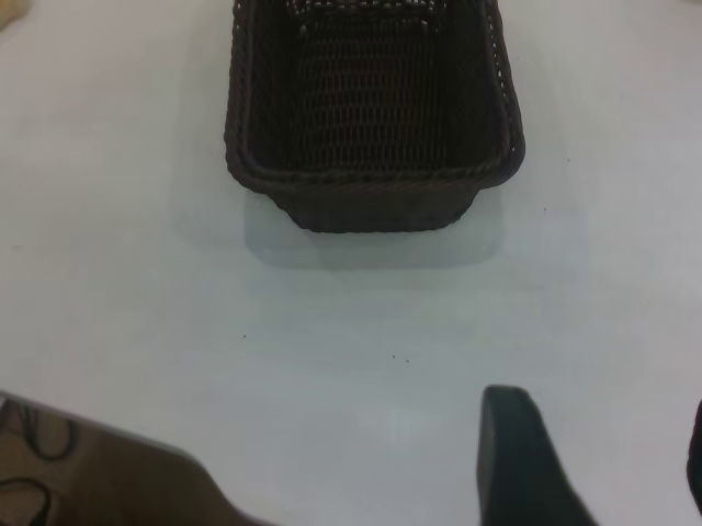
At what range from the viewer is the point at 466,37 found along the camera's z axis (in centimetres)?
52.4

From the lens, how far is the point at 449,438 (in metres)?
0.431

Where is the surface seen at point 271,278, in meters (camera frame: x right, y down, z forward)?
(-0.054, 0.008, 0.492)

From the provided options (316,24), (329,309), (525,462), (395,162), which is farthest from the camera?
(316,24)

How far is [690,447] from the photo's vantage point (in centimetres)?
43.2

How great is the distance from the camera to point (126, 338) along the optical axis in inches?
18.36

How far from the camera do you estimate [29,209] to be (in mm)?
522

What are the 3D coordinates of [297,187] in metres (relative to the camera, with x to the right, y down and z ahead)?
(-0.029, -0.050, 0.412)

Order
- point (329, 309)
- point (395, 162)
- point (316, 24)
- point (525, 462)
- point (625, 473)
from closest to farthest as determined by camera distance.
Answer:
point (525, 462), point (625, 473), point (329, 309), point (395, 162), point (316, 24)

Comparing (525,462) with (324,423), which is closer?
(525,462)

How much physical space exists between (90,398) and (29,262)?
0.406 ft

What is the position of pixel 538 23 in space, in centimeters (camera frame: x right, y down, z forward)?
(18.4, -23.4, 64.1)

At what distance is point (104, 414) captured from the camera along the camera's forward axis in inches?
17.25

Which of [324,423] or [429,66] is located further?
[429,66]

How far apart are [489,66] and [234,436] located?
30.4 centimetres

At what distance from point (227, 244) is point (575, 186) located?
0.921ft

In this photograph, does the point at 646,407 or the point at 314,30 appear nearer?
the point at 646,407

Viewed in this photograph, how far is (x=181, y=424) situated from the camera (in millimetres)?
435

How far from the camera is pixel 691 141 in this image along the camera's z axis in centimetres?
56.6

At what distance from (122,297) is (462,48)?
1.063ft

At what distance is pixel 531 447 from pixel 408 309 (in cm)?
37.9

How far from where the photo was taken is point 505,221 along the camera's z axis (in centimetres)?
52.2

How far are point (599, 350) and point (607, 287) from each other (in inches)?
2.06
